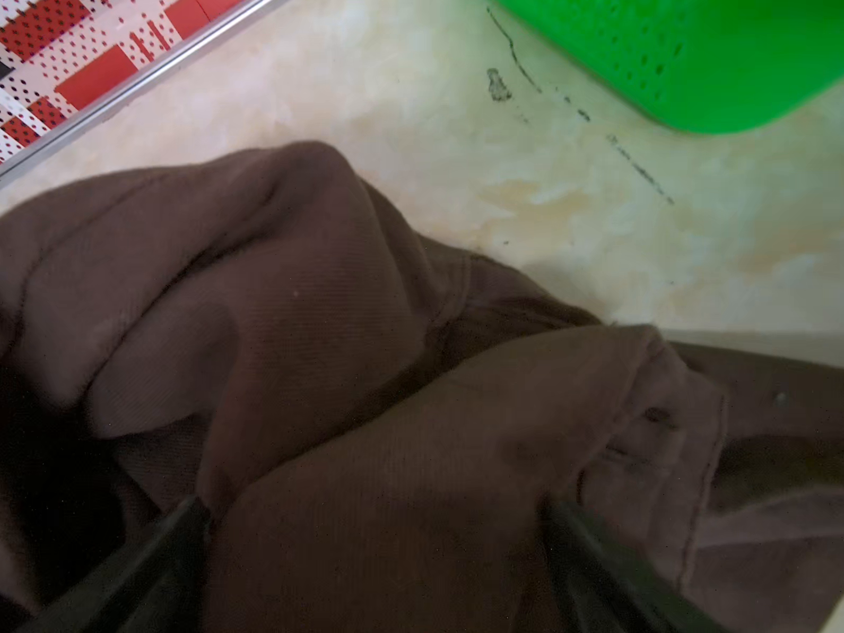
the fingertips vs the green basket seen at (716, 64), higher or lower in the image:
lower
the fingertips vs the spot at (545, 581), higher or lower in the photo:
higher
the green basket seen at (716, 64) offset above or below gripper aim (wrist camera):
up: 10.6cm
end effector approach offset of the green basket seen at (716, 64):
9.1cm
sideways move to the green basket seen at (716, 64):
right: 12.6cm
